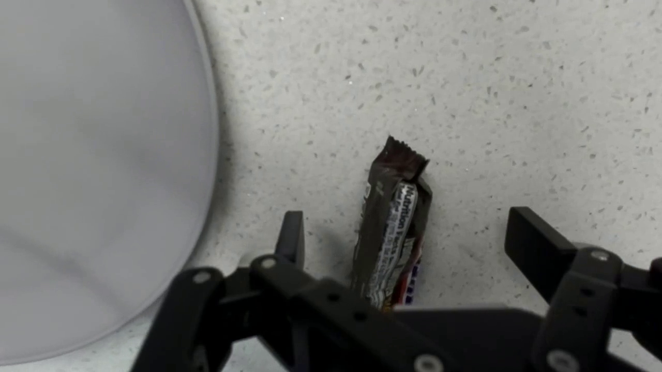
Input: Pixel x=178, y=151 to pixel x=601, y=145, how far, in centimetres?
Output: 19.9 cm
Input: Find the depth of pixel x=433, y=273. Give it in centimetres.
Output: 20.4 cm
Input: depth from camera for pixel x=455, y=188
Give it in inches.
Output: 7.4 in
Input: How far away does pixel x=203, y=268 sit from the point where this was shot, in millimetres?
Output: 110 mm
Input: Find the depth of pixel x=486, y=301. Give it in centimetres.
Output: 21.0 cm
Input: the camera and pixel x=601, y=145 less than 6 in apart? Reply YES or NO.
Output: NO
